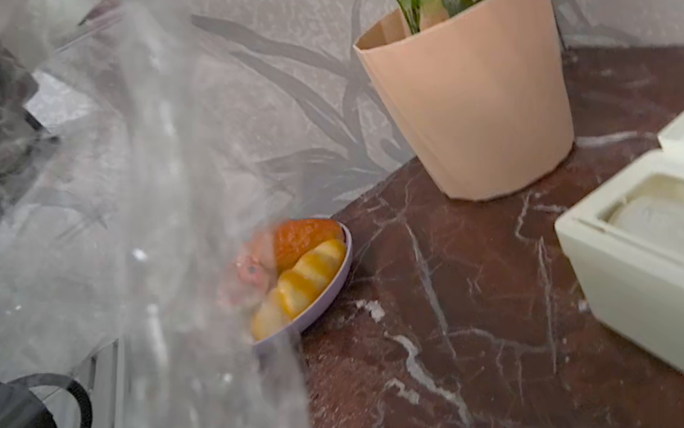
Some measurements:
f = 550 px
Prompt: please estimate depth for the point at 264,43
Answer in a sentence.
Response: The point at 264,43 sits about 0.712 metres away.

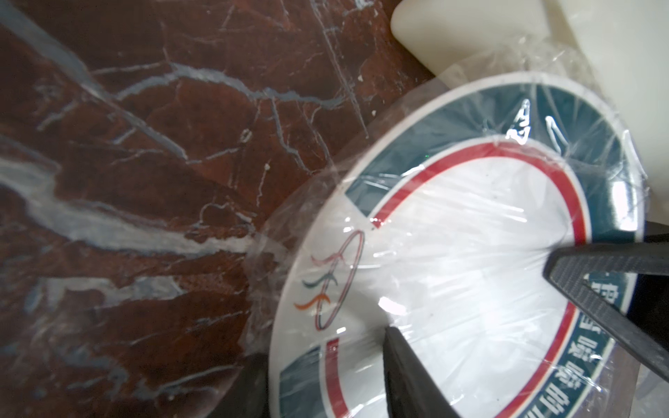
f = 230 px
Prompt: please estimate depth for the point at 566,159
Answer in a sentence.
Response: The point at 566,159 sits about 0.097 metres away.

